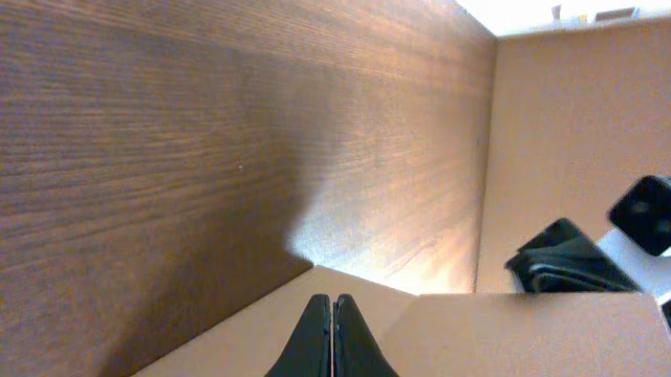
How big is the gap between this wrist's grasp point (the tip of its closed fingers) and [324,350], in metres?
0.026

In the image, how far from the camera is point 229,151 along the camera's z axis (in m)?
0.228

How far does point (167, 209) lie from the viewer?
0.197 meters

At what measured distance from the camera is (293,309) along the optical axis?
0.808 feet

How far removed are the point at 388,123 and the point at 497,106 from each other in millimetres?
629

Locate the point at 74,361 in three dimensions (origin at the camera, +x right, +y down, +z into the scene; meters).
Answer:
(-0.129, 0.085, 0.166)

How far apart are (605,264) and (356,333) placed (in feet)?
0.771

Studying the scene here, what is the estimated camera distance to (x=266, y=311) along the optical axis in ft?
0.808

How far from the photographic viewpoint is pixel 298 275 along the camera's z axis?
11.88 inches

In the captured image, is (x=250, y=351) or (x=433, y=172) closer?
(x=250, y=351)

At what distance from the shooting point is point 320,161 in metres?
0.311

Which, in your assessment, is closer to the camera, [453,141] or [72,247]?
[72,247]

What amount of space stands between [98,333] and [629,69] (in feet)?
3.343

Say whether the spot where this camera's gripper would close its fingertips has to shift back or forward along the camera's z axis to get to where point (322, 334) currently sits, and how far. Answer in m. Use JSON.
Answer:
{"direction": "back", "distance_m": 0.025}

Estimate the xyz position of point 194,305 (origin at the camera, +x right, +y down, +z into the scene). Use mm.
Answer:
(-91, 74, 218)

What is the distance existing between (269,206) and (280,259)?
47 millimetres

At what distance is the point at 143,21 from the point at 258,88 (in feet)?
0.270

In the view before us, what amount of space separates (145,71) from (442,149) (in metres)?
0.508

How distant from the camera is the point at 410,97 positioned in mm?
459

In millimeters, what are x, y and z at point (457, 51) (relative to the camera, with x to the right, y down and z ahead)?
(219, -249, 613)

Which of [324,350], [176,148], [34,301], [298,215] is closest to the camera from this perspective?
[324,350]

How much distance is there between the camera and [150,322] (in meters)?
0.195

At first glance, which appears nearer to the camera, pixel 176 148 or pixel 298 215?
pixel 176 148

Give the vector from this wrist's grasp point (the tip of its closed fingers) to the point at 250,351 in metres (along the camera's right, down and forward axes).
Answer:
(-0.050, 0.062, 0.106)

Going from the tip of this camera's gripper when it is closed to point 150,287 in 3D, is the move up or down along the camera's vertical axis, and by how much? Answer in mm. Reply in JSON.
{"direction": "down", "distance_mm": 22}

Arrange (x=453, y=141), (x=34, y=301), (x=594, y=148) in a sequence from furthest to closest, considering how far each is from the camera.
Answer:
(x=594, y=148) > (x=453, y=141) > (x=34, y=301)

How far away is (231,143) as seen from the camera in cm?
22.9
